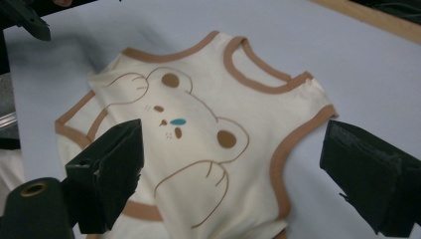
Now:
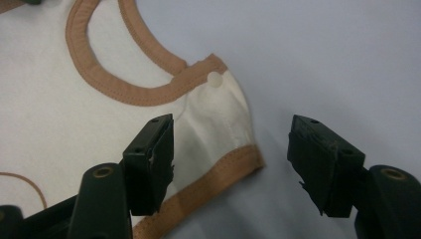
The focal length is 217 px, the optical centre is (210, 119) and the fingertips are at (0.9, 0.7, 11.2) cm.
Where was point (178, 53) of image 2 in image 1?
[284, 71]
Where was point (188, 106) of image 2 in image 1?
[297, 93]
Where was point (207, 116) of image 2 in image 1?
[308, 96]
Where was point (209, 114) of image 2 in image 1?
[309, 95]
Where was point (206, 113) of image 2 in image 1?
[307, 95]
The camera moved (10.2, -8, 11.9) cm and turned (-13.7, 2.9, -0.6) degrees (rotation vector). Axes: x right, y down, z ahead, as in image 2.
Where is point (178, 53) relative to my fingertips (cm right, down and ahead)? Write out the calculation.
Same point in image 1: (284, 71)
Lens distortion: small
With the camera's turn undone = (284, 71) rotated by (13.7, -2.9, 0.6) degrees = (279, 15)
Parallax in x = 279 − 178 = 101 px
Pixels from centre = 279 − 210 = 69 px
Depth = (focal length × move right − pixels from centre × move ahead) ÷ parallax = (217 × 10.2 − 69 × 11.9) ÷ 101 = (2213.4 − 821.1) ÷ 101 = 1392.3 ÷ 101 = 13.8 cm
Right of the camera = (x − centre x) × depth ÷ focal length = (178 − 210) × 13.8 ÷ 217 = -2.0 cm
Down from the camera = (y − centre y) × depth ÷ focal length = (53 − 119) × 13.8 ÷ 217 = -4.2 cm
From the fingertips = (right, down, depth) − fingertips = (-2.0, -4.2, 13.8) − (0.9, 0.7, 11.2) = (-2.9, -4.9, 2.6) cm
Between the fingers? no
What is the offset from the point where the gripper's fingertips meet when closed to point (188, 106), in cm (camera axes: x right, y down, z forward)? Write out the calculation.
Same point in image 1: (297, 93)
Lens distortion: small
With the camera's turn undone = (297, 93) rotated by (13.7, -2.9, 0.6) degrees = (290, 40)
Parallax in x = 290 − 188 = 102 px
Pixels from centre = 290 − 210 = 80 px
Depth = (focal length × move right − pixels from centre × move ahead) ÷ parallax = (217 × 10.2 − 80 × 11.9) ÷ 102 = (2213.4 − 952) ÷ 102 = 1261.4 ÷ 102 = 12.4 cm
Right of the camera = (x − centre x) × depth ÷ focal length = (188 − 210) × 12.4 ÷ 217 = -1.3 cm
Down from the camera = (y − centre y) × depth ÷ focal length = (106 − 119) × 12.4 ÷ 217 = -0.7 cm
From the fingertips = (right, down, depth) − fingertips = (-1.3, -0.7, 12.4) − (0.9, 0.7, 11.2) = (-2.2, -1.4, 1.2) cm
Between the fingers? no
